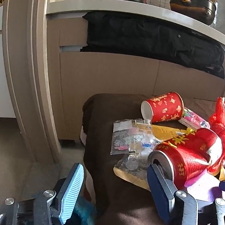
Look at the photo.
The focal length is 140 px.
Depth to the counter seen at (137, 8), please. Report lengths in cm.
43.8 cm.
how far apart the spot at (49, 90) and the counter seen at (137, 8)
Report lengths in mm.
538 mm.
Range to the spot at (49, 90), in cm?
64.2 cm.
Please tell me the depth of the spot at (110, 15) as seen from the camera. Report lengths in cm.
46.2 cm.
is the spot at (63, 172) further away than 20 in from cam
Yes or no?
Yes.
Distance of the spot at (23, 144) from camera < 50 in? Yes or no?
Yes.
